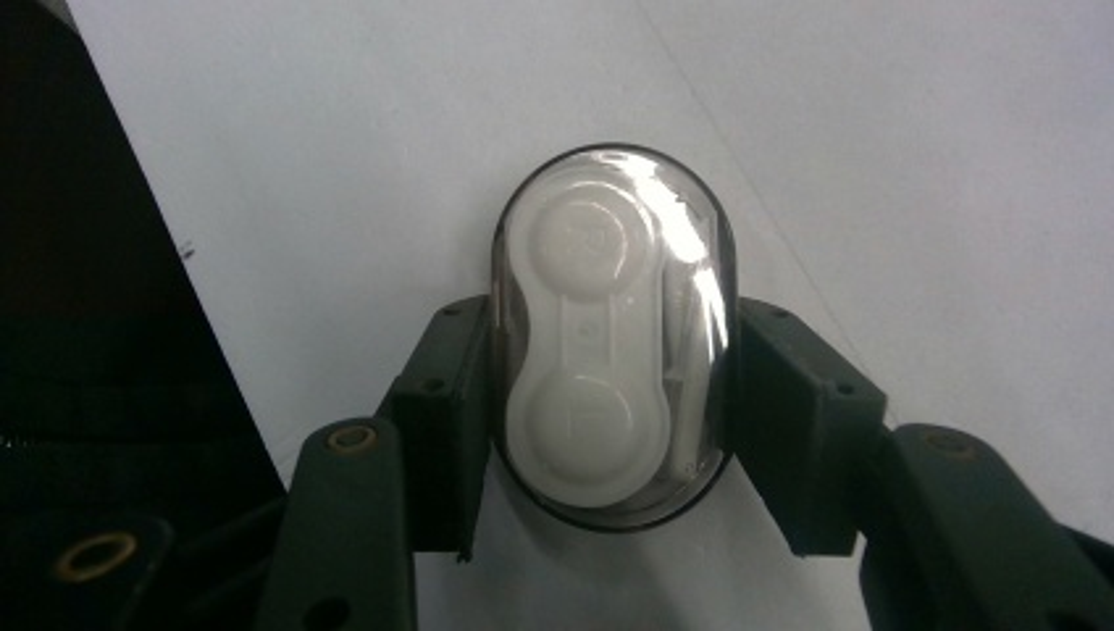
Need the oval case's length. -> Best guess, 2.3 inches.
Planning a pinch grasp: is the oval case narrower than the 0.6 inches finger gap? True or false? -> false
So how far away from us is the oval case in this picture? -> I'd say 3.2 inches.
